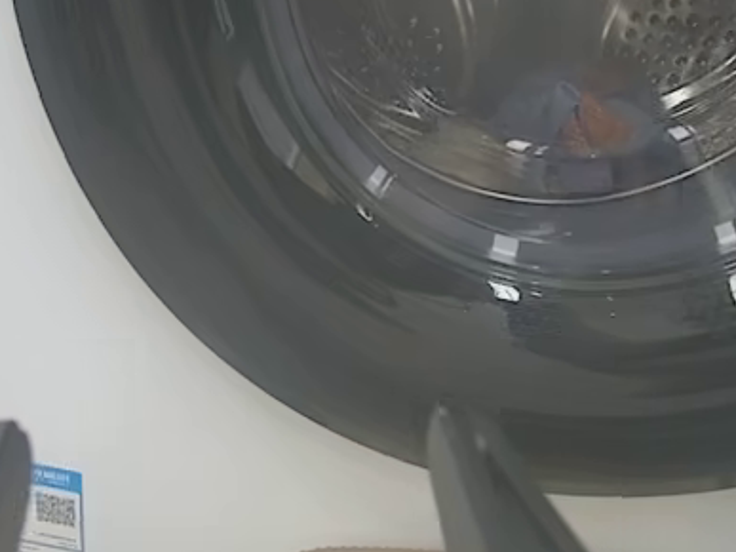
Prompt: Which one's further back, the spot at pixel (522, 537) or the spot at pixel (231, 67)?
Response: spot at pixel (231, 67)

Prompt: Which one's further back, the spot at pixel (71, 387) or the spot at pixel (548, 35)?
Response: spot at pixel (71, 387)

Prompt: Which one's further back, the spot at pixel (154, 202) or the spot at pixel (299, 452)?
Response: spot at pixel (299, 452)

Prompt: depth of the spot at pixel (113, 6)
(in cm) Number only.
Response: 39

Prompt: How far apart, point to point, are the spot at pixel (231, 67) and the spot at pixel (71, 387) in cm? Number only.
Response: 22

Prompt: Straight-line distance, the spot at pixel (548, 35) to the spot at pixel (299, 452) in cm? Number only.
Response: 25

Prompt: How far is the spot at pixel (113, 6) located from the spot at pixel (522, 537) in cm? Number only.
Response: 35

